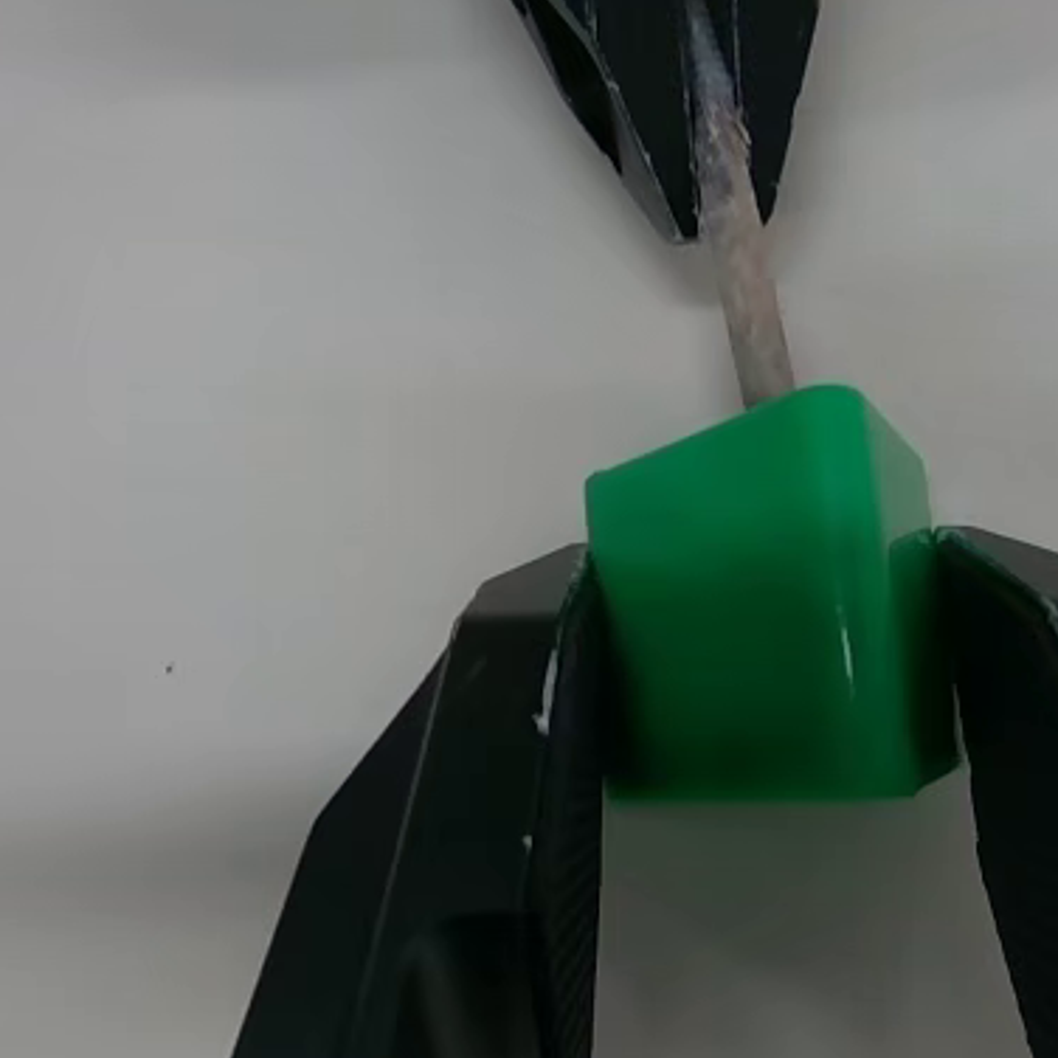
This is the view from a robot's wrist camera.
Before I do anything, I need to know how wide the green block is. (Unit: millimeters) 25 millimeters
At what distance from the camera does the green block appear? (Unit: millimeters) 81 millimeters
